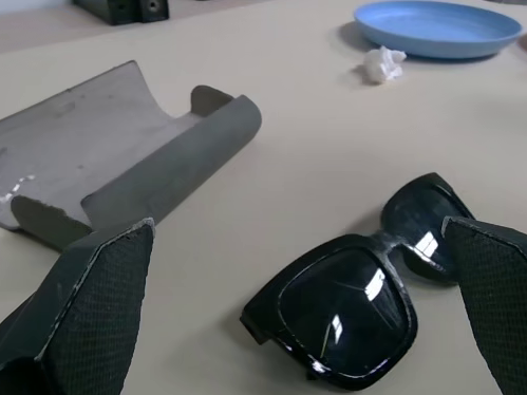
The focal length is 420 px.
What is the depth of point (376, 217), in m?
0.227
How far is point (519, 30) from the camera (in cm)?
47.4
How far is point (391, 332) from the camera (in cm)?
15.5
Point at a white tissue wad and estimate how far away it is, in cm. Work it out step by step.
Location: (381, 62)
Edges: (364, 64), (399, 64)
Apparent size = 399 - 364 = 35 px
Physical size: about 3.2 cm
Depth = focal length * physical size / apparent size = 420 * 3.2 / 35 = 38.4 cm
